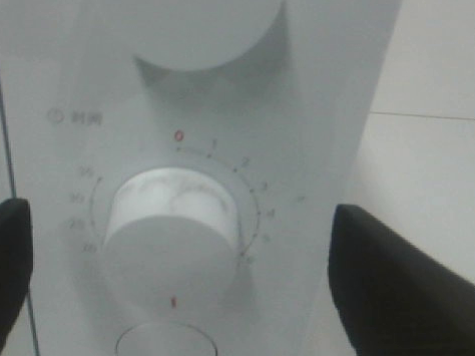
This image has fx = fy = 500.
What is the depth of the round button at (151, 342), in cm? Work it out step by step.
Real span: about 3.3 cm
Endpoints: (116, 342), (212, 342)
Span in pixels = 212 - 116 = 96 px
Distance = focal length * real span / span in pixels = 500 * 3.3 / 96 = 17.2 cm
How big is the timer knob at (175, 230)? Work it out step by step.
Real span: about 3.9 cm
Endpoints: (158, 309), (188, 170)
Span in pixels = sqrt((188 - 158)^2 + (309 - 170)^2) = 142 px
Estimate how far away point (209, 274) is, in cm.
13.0
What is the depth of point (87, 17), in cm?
11.3
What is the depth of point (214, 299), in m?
0.135
